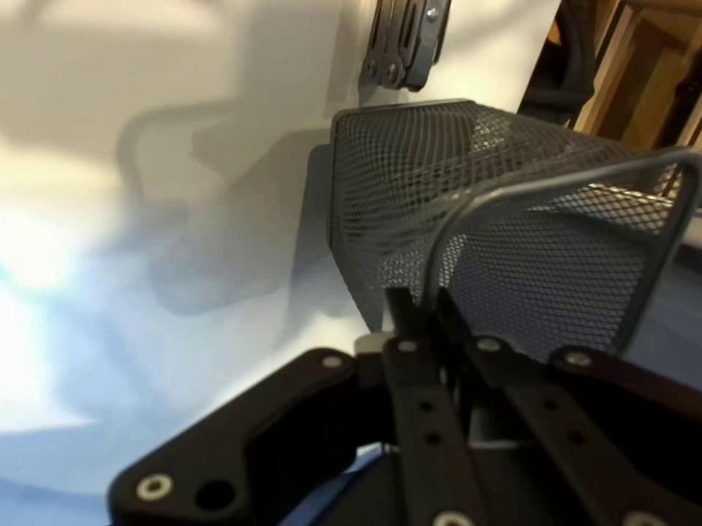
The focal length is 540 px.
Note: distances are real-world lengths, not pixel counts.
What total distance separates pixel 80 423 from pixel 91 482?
0.047 metres

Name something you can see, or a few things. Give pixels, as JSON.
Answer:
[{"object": "mesh organiser", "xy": [527, 256]}]

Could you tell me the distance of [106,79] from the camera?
0.200 meters

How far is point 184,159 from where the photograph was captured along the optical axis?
0.754 feet

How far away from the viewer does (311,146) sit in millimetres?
258

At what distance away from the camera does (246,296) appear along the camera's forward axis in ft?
0.920

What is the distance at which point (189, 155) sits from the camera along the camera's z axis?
0.230 meters

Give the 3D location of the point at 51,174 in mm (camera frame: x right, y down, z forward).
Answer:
(-119, -35, 206)

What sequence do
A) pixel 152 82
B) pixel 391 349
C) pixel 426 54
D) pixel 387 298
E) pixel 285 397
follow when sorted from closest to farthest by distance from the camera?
pixel 285 397
pixel 391 349
pixel 387 298
pixel 152 82
pixel 426 54

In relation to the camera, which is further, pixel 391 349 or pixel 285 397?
pixel 391 349

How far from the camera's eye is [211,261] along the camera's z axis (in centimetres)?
26.0

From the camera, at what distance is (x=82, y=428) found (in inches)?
10.69

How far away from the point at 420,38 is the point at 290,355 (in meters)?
0.185

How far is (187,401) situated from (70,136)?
0.159 m

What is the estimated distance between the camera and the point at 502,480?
8.9cm

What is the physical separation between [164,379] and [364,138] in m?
0.169

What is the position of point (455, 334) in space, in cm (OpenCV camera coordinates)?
(2.7, 1.8, 13.9)

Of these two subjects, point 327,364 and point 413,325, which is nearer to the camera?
point 327,364
